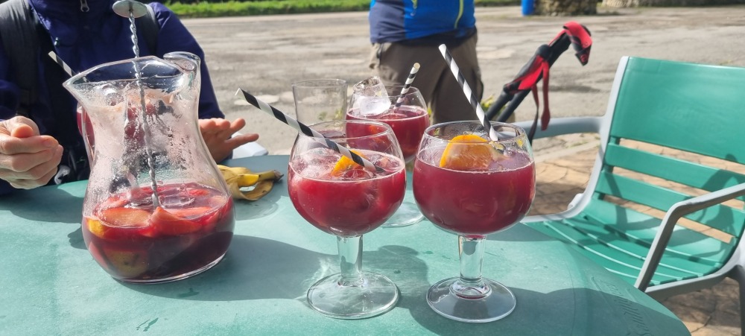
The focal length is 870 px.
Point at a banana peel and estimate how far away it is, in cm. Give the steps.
Position in the image: (249, 181)
Endpoints: (223, 177), (281, 178)
Size in the image = √((281 − 223)² + (178 − 177)²) = 58 px
True size ≈ 7.2 cm
Depth = focal length × true size ÷ size in the image = 870 × 7.2 ÷ 58 = 108.0 cm
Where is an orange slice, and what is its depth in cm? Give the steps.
Position in the image: (468, 153)
Endpoints: (439, 159), (498, 151)
Size in the image = √((498 − 439)² + (159 − 151)²) = 60 px
True size ≈ 5.3 cm
Depth = focal length × true size ÷ size in the image = 870 × 5.3 ÷ 60 = 76.8 cm
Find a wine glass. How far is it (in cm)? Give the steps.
Position in the image: (474, 206)
Endpoints: (471, 321), (475, 121)
Size in the image = √((475 − 471)² + (321 − 121)²) = 200 px
True size ≈ 18.4 cm
Depth = focal length × true size ÷ size in the image = 870 × 18.4 ÷ 200 = 80.0 cm
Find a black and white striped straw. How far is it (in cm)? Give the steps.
Position in the image: (308, 130)
Endpoints: (237, 92), (383, 170)
Size in the image = √((383 − 237)² + (170 − 92)²) = 166 px
True size ≈ 15.2 cm
Depth = focal length × true size ÷ size in the image = 870 × 15.2 ÷ 166 = 79.7 cm
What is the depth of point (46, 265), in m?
0.882
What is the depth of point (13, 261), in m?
0.891
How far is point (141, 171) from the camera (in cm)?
84.3
